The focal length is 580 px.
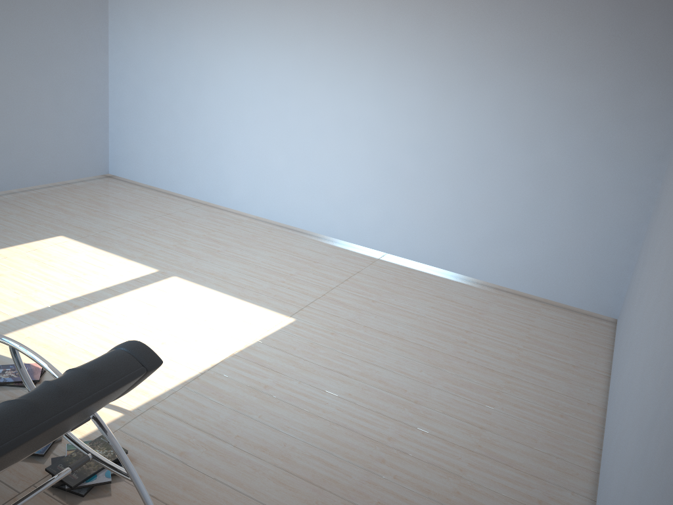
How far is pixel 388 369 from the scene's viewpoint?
157 inches

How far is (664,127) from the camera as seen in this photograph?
473 cm

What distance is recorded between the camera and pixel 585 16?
479 cm

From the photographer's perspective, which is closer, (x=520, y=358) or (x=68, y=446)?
(x=68, y=446)

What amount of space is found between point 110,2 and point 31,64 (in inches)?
51.4

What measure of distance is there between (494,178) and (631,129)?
119cm

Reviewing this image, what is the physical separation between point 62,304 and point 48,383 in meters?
2.71

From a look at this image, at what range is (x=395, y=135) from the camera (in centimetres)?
579

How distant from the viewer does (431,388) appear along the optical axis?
3.83m

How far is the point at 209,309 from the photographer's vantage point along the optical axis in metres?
4.50

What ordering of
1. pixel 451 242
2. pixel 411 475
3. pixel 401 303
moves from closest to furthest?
pixel 411 475
pixel 401 303
pixel 451 242

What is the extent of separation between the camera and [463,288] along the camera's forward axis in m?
5.59

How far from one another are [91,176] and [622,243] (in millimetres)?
6192

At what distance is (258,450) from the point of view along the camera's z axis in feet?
10.0

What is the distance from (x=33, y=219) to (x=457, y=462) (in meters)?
4.79

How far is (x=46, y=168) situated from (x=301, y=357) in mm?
4601

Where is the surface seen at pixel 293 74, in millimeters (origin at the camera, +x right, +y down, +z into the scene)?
(-453, -1871, 6135)

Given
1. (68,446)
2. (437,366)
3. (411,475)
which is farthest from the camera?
(437,366)

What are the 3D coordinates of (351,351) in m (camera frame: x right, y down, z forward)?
(0.11, 0.71, 4.17)

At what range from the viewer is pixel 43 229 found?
5.62 m

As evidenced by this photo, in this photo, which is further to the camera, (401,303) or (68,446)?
(401,303)

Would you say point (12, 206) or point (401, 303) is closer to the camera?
point (401, 303)

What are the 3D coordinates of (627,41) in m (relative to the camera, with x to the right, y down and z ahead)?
(2.35, -1.70, 4.70)
